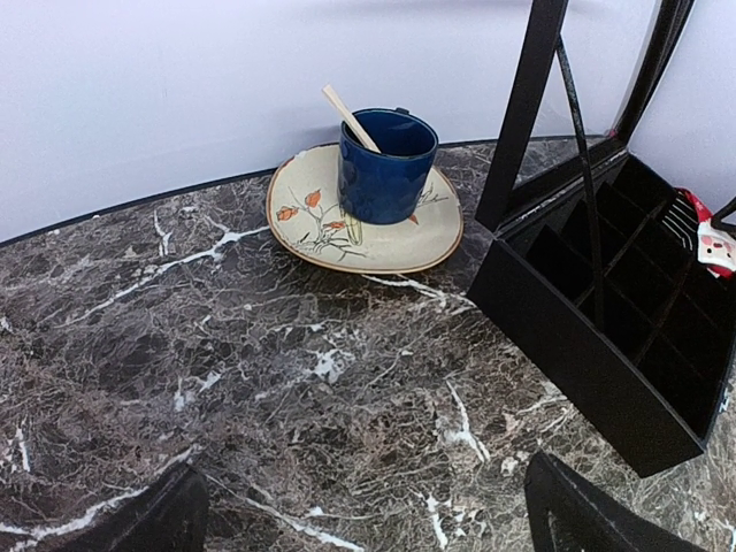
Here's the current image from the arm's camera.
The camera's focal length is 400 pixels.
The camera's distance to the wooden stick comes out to 33 cm.
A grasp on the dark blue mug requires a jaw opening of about 9 cm.
